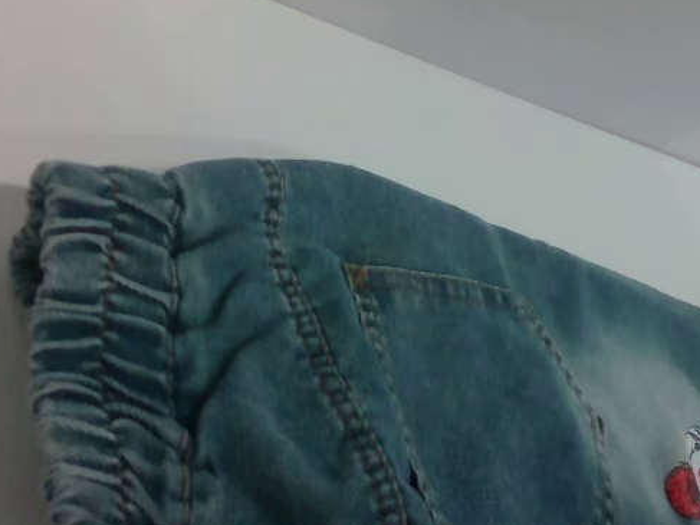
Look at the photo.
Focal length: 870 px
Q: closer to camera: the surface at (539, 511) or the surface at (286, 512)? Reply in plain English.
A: The surface at (286, 512) is closer.
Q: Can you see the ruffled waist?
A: Yes.
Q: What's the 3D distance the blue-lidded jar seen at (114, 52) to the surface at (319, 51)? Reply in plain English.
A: I can't tell, because I don't see any blue-lidded jar.
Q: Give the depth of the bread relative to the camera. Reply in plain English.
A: I can't tell, because I don't see any bread.
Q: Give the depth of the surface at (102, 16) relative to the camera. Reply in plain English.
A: Close to 31.4cm.
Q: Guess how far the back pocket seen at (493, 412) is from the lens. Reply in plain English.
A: Somewhere near 34.6cm.
